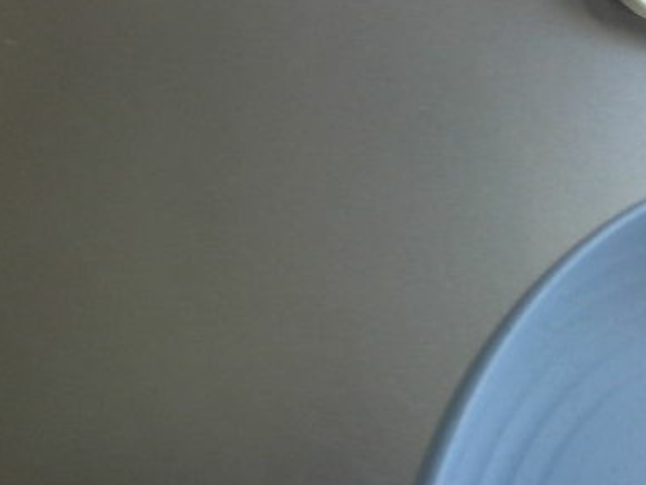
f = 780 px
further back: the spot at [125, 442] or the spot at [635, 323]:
The spot at [125, 442].
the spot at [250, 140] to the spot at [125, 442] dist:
4.2 inches.
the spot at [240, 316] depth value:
10.3 inches.
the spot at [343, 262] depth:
11.1 inches.
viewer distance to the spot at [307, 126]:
10.9 inches.
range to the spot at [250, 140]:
10.5 inches.
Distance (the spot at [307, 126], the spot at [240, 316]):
2.8 inches.
